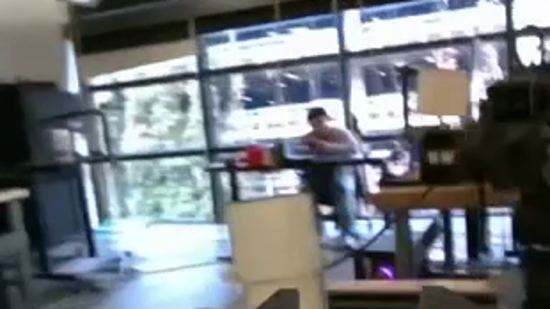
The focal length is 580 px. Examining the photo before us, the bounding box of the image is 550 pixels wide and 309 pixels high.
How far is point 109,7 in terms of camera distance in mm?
5479

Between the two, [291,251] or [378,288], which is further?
[378,288]

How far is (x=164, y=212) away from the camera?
204.26 inches

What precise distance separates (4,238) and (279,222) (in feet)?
11.422

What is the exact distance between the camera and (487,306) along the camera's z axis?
0.729 m

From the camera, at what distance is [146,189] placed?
525.2 centimetres

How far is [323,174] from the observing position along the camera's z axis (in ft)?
13.168

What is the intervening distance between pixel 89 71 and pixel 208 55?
117.4 centimetres

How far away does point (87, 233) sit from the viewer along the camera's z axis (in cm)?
483.6

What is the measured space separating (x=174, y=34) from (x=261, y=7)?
0.820 m

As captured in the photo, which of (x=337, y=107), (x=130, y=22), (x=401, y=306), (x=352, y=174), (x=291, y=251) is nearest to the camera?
(x=291, y=251)

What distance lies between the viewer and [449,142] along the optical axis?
23.97 inches

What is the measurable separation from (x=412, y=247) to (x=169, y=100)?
3.487m

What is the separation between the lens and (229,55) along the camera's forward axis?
5102mm

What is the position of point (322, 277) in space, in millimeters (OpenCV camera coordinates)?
(57, 148, 678)

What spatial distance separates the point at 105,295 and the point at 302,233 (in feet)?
12.488

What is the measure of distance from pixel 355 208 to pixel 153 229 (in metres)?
2.089

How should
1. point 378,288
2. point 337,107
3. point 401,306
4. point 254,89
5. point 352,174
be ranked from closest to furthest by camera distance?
point 401,306 → point 378,288 → point 352,174 → point 337,107 → point 254,89

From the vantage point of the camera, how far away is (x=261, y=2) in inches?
197.76

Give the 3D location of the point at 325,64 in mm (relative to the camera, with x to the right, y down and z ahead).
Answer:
(418, -715, 4734)

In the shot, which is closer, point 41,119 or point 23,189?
point 23,189

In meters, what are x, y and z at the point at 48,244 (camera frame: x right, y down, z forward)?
(-1.749, 0.703, 4.527)

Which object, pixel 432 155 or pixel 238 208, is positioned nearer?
pixel 432 155
